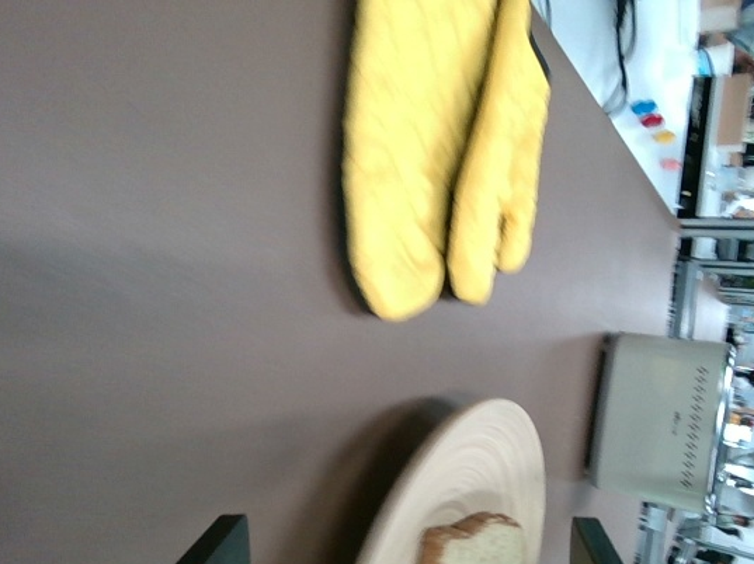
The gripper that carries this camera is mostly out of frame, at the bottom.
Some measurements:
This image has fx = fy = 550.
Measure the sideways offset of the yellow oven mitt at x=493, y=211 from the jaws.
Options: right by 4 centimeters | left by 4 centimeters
right by 4 centimeters
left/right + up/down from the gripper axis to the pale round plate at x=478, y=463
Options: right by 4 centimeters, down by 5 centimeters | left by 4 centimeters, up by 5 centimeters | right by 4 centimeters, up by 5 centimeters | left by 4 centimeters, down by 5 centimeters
right by 4 centimeters, down by 5 centimeters
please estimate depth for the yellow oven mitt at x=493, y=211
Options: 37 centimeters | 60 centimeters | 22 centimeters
37 centimeters
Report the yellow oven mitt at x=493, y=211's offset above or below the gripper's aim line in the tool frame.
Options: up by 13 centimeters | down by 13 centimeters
up by 13 centimeters
